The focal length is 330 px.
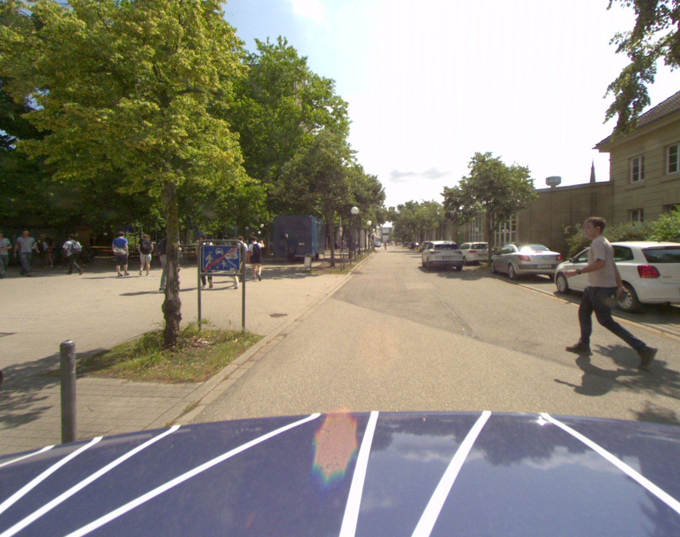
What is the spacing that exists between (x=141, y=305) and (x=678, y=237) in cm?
1542

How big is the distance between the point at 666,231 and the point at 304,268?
15.8 m

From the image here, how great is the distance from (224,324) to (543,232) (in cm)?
2060

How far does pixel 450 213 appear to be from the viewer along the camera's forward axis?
28.1 meters

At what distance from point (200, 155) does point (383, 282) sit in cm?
1028

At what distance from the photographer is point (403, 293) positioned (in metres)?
10.7

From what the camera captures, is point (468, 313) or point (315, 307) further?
point (315, 307)

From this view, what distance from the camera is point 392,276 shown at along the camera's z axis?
53.2 ft

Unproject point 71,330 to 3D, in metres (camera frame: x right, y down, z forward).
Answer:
(-4.91, 1.12, 6.84)

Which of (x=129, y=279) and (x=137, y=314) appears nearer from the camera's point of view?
(x=137, y=314)

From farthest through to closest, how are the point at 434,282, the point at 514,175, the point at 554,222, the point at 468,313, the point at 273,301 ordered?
1. the point at 554,222
2. the point at 514,175
3. the point at 434,282
4. the point at 273,301
5. the point at 468,313

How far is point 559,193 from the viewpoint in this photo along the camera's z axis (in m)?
19.7

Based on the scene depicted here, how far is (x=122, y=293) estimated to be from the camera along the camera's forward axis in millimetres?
11121

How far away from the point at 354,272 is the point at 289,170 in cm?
656

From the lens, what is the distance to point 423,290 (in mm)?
11394

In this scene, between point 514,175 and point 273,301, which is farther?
point 514,175

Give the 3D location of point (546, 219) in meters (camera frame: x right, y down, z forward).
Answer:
(13.54, -3.18, 20.07)

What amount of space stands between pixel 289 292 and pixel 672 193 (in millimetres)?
19533

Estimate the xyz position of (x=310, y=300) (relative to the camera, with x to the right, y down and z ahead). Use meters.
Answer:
(-0.78, 0.91, 9.94)

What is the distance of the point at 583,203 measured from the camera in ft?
64.2

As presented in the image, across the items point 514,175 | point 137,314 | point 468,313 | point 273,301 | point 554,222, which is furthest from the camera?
point 554,222

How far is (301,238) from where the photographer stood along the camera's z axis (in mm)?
21282

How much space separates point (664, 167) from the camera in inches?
606
